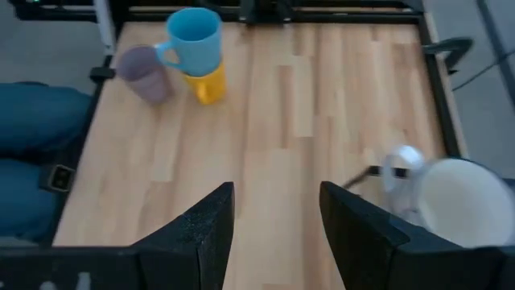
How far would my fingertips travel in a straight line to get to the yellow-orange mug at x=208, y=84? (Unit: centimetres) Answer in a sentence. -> The gap from the gripper tips to the yellow-orange mug at x=208, y=84 is around 42.1 centimetres.
